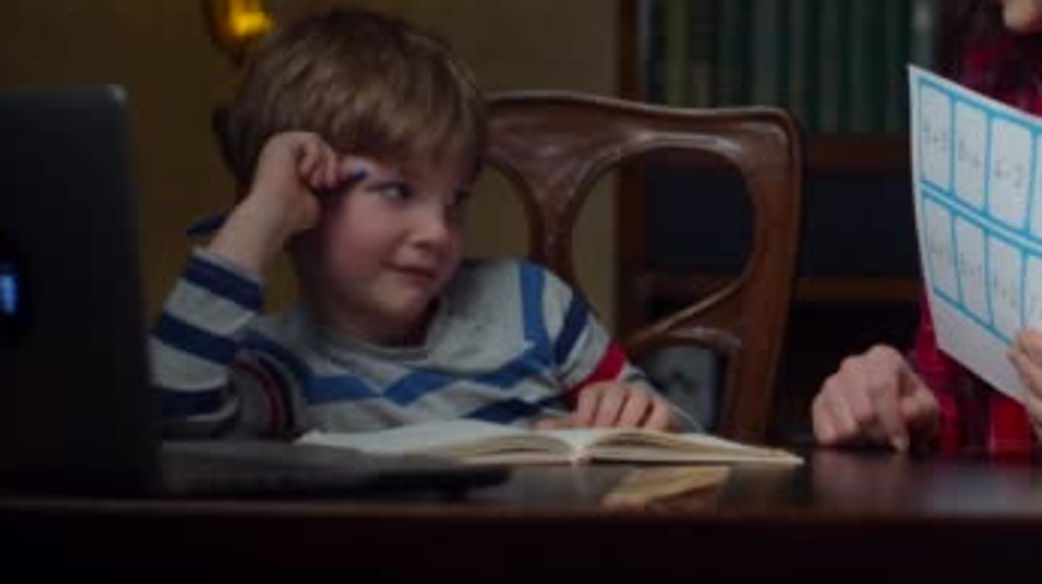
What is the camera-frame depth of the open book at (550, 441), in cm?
269.3
